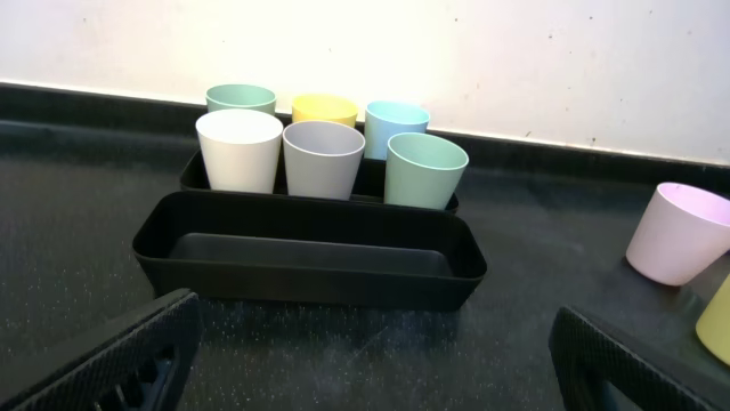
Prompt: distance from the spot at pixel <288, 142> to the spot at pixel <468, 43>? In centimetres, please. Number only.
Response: 26.4

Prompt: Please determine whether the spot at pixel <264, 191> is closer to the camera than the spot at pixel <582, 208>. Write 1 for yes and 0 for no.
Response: 1

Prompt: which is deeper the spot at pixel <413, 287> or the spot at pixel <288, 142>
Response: spot at pixel <288, 142>

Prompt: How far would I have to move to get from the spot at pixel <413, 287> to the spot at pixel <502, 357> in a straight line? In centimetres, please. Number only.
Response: 8.1

